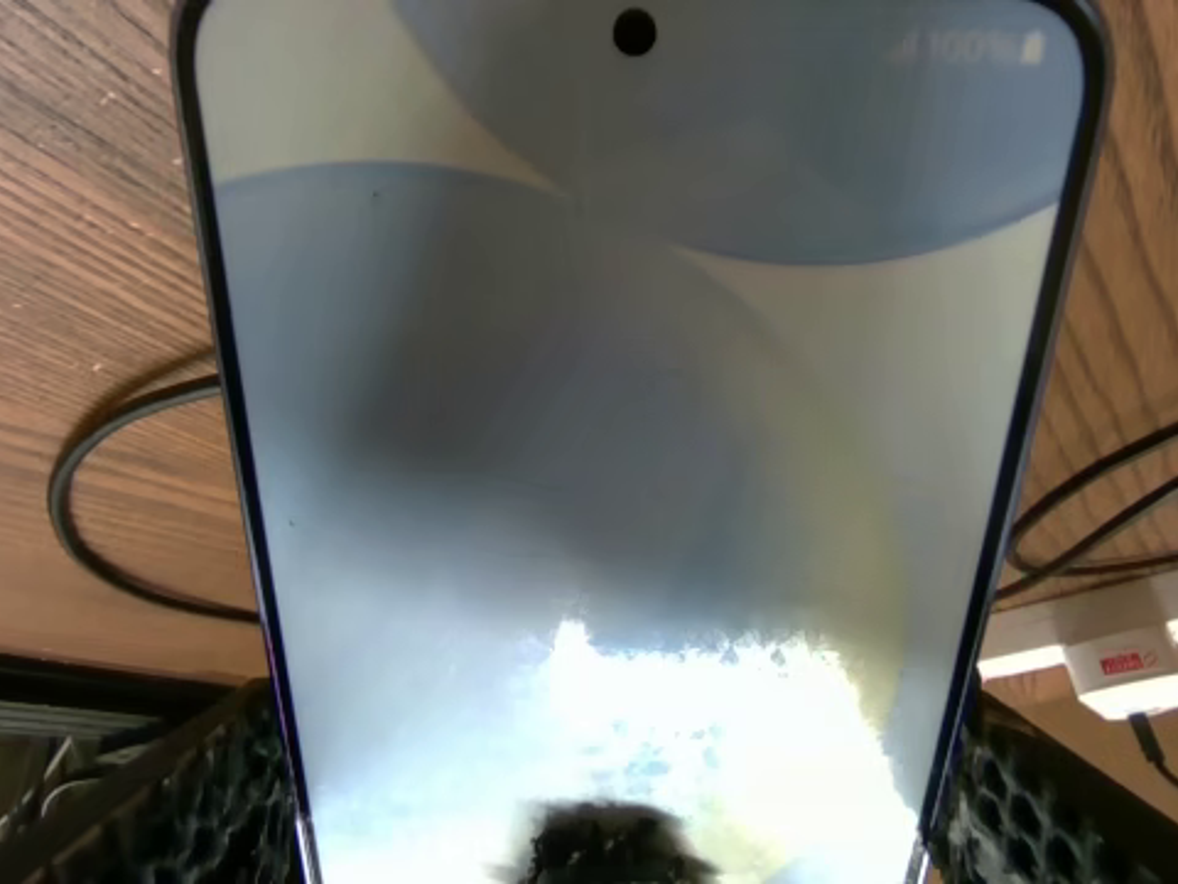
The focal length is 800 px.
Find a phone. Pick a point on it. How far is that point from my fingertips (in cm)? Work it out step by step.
Where the fingertips would meet: at (622, 726), depth ≈ 9.5 cm
Phone: at (636, 244), depth ≈ 6.2 cm
Forward = object depth - fingertip depth = 6.2 - 9.5 = -3.3 cm
Right of the fingertips ≈ 0.1 cm
Down from the fingertips ≈ -4.9 cm
Distance = √(forward² + right² + down²) = √((-3.3)² + 0.1² + (-4.9)²) = 5.9 cm
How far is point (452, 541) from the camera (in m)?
0.07
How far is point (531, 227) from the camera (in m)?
0.06
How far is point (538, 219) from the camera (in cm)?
6.1
